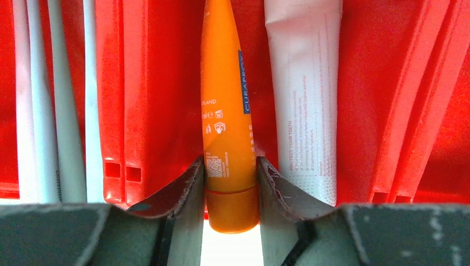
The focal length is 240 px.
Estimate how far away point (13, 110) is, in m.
0.16
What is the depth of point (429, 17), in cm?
8.7
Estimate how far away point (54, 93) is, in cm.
14.1
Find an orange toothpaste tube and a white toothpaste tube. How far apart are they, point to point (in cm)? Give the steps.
Orange toothpaste tube: pixel (224, 111), depth ~ 12.0 cm
White toothpaste tube: pixel (305, 100), depth ~ 13.1 cm
Difference across the image ~ 4.4 cm
Depth difference = 13.1 - 12.0 = 1.1 cm
Straight-line distance = sqrt(difference across the image**2 + depth difference**2) = sqrt(4.4**2 + 1.1**2) = 4.5 cm
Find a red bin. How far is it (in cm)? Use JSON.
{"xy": [161, 83], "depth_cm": 10.7}
